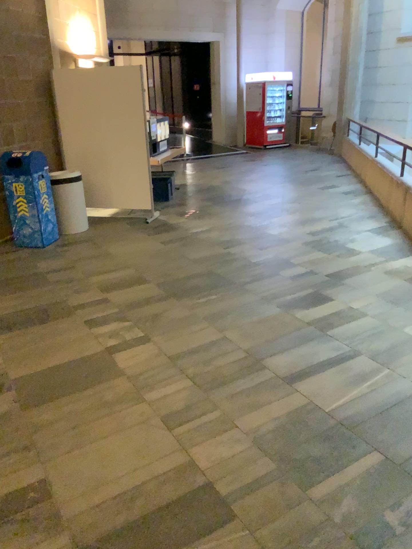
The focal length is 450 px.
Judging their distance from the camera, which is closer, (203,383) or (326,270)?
(203,383)

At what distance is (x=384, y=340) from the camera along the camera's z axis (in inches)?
120

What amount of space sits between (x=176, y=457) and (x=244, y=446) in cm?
33

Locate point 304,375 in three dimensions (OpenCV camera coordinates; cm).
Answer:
(59, 64, 271)

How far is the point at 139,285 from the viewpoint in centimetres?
408

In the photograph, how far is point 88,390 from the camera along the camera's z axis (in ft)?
8.68

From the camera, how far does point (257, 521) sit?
5.93 feet

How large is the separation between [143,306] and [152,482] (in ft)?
5.93

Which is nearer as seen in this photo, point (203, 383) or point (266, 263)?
point (203, 383)

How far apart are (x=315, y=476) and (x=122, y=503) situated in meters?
0.84

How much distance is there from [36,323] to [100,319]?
0.48 m

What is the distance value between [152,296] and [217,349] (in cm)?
103

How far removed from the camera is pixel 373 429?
2258 millimetres

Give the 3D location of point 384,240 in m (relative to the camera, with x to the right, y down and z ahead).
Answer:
(1.94, -0.31, 4.93)

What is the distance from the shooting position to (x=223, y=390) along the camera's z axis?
8.55ft

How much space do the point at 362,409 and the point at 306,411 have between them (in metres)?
0.29

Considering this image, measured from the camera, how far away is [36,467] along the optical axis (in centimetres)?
210

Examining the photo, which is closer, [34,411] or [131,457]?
[131,457]

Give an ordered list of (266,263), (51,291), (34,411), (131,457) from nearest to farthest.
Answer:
(131,457)
(34,411)
(51,291)
(266,263)

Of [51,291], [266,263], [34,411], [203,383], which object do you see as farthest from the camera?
[266,263]

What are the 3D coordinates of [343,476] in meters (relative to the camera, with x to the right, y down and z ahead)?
(0.61, 0.91, 1.99)

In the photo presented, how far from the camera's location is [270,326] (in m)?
3.30

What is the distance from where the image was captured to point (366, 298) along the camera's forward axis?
3645mm
